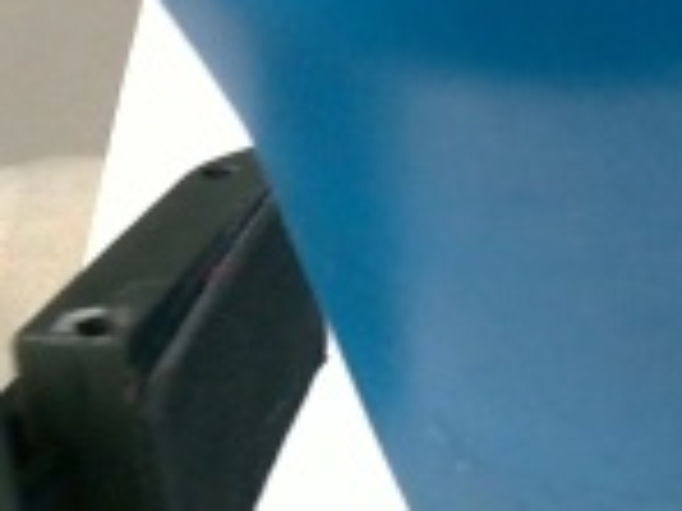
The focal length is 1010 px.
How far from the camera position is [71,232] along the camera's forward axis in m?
0.42

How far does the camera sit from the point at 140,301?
0.08 m

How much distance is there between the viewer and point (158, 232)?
87 millimetres

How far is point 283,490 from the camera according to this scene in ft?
0.62

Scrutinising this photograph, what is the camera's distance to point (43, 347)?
73 millimetres

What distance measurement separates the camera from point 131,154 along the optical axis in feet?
0.82
